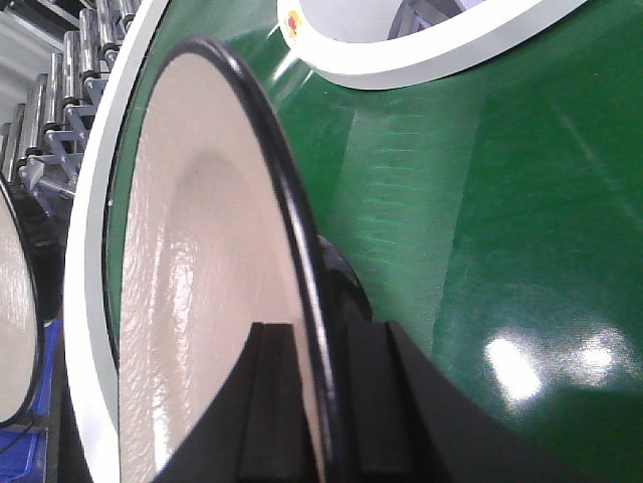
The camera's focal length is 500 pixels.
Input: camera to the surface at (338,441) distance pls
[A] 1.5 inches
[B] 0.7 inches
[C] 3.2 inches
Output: C
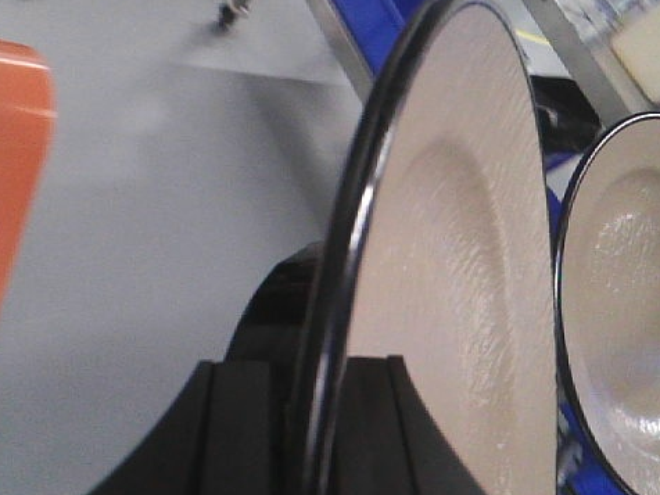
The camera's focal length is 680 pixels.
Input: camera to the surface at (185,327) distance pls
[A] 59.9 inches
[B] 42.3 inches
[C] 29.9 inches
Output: A
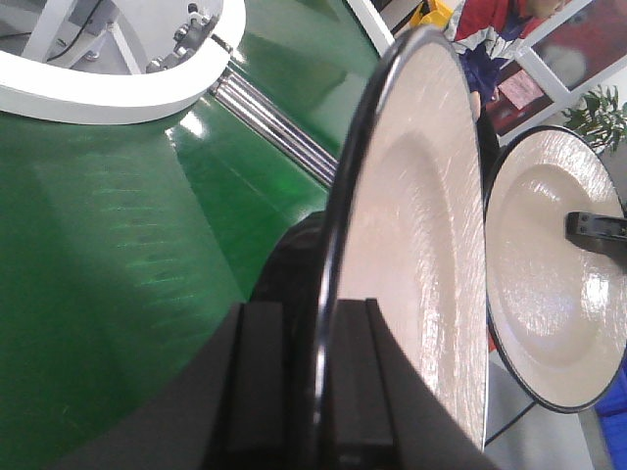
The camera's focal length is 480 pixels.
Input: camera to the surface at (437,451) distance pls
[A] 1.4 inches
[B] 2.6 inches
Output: B
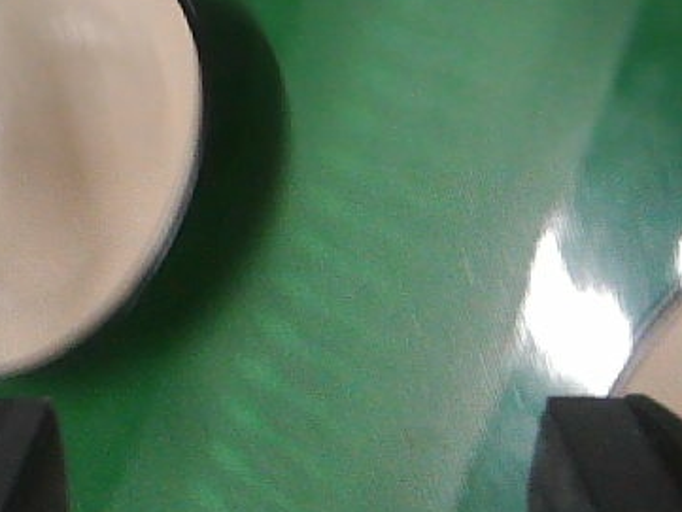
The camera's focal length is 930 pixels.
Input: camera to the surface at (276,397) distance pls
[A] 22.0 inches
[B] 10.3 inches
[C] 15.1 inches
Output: C
